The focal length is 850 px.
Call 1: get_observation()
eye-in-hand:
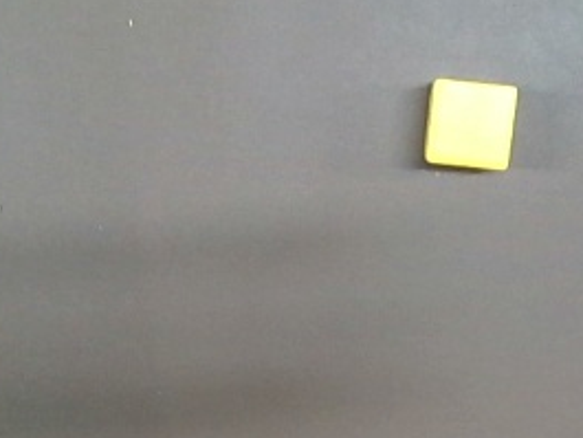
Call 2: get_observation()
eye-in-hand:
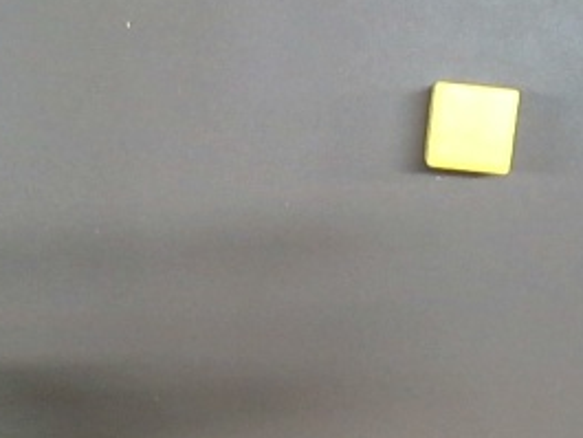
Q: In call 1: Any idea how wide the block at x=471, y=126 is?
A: About 0.057 m
